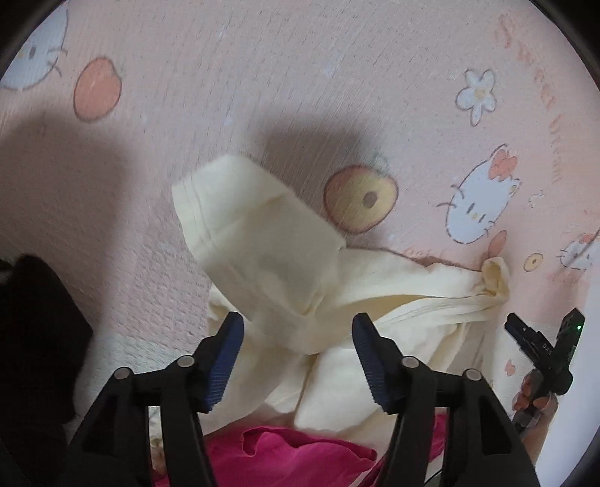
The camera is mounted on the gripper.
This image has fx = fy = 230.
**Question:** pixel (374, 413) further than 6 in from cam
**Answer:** Yes.

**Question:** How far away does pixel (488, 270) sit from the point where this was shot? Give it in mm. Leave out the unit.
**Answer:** 205

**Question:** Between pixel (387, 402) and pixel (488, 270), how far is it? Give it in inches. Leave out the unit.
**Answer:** 9.8

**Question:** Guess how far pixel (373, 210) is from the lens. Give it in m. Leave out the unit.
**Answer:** 0.166

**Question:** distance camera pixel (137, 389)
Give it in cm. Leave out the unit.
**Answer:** 5.2

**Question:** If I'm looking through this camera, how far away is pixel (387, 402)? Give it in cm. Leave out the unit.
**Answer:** 5.8

